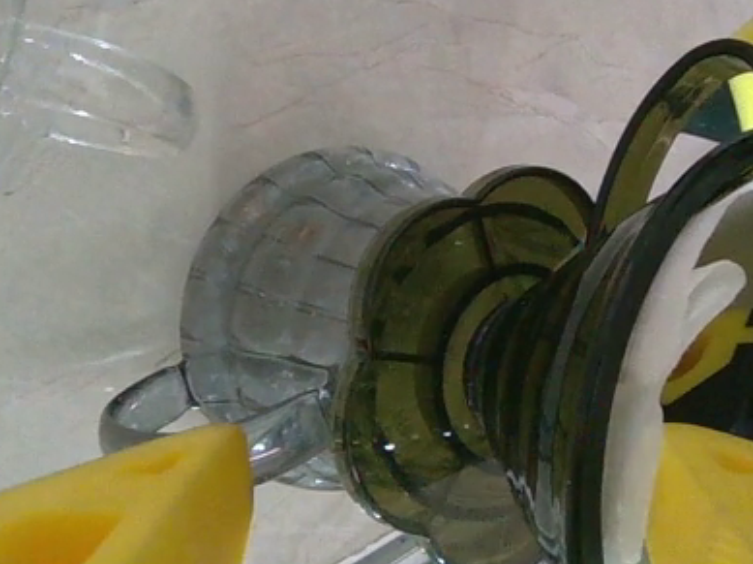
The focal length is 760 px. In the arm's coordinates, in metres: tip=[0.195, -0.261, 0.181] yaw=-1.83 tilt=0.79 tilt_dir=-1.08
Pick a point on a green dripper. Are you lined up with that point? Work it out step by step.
Green dripper: at (471, 351)
Where the gripper would land if lowered straight down: (115, 324)
Gap right in the picture ≈ 0.049 m
Gap up in the picture ≈ 0.001 m
Picture right, in the arm's axes = (cos(yaw), sin(yaw)) = (cos(-1.83), sin(-1.83)) = (-0.256, -0.967)
Picture up, in the arm's axes = (-sin(yaw), cos(yaw)) = (0.967, -0.256)
Move = gap right × picture right + gap up × picture up = 0.049 × (-0.256, -0.967) + 0.001 × (0.967, -0.256) = (-0.012, -0.048) m
New position = tip + move = (0.195, -0.261) + (-0.012, -0.048) = (0.183, -0.309) m
Length of the move = √((-0.012)² + (-0.048)²) = 0.049 m
Lined up (within 0.02 m)? 0.049 ≥ 0.02, so no
